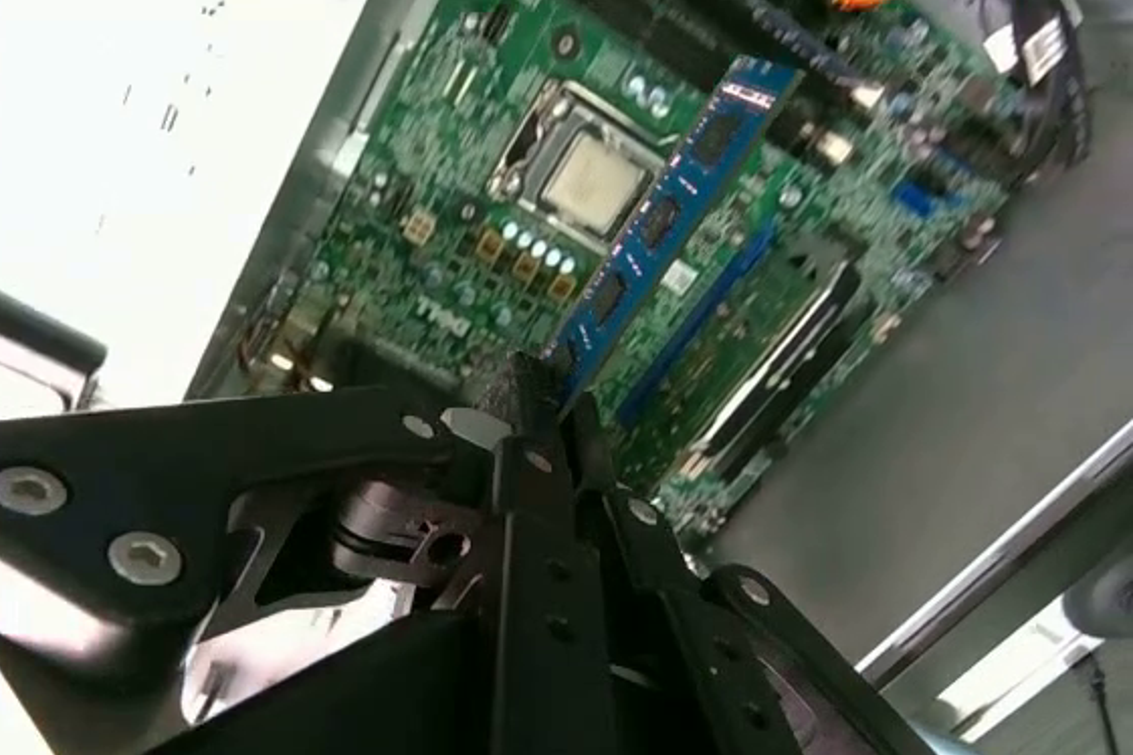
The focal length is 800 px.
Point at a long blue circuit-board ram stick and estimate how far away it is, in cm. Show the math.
Location: (754, 89)
Endpoints: (561, 379), (772, 64)
Span in pixels = √((772 - 561)² + (379 - 64)²) = 379 px
Physical span ≈ 6.7 cm
Depth = focal length × physical span / span in pixels = 800 × 6.7 / 379 = 14.1 cm
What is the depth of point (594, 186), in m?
0.329
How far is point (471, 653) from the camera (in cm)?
8.5
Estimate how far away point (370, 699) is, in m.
0.074
